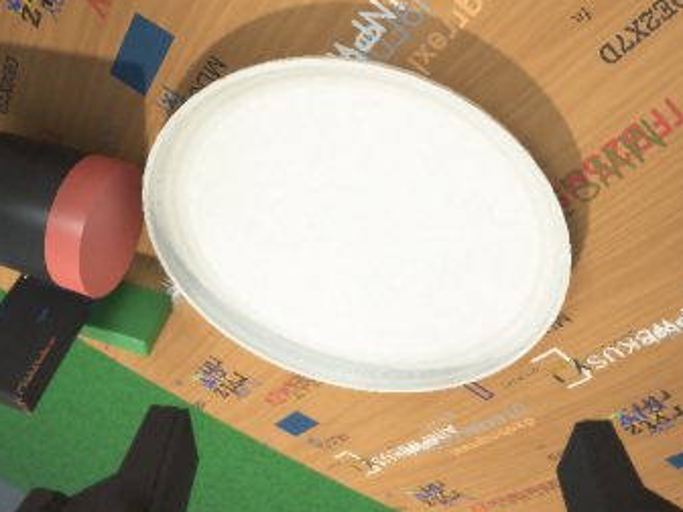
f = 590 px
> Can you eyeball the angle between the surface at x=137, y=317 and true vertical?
Approximately 0°.
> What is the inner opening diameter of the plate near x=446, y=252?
Approximately 15.8 centimeters.
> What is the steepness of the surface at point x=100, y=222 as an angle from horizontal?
Approximately 90°.
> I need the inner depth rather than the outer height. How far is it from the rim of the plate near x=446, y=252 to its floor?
Approximately 1.1 centimeters.
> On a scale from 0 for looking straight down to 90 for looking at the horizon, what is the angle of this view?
Approximately 46°.
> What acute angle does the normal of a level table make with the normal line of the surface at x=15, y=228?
Approximately 29°.
